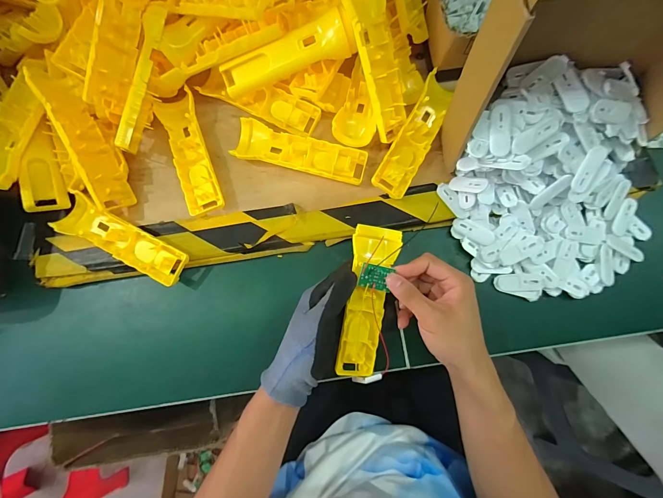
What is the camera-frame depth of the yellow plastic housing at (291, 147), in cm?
38.3
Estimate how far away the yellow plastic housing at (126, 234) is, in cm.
37.6
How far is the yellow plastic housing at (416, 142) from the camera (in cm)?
38.0
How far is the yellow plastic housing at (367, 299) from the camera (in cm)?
33.8
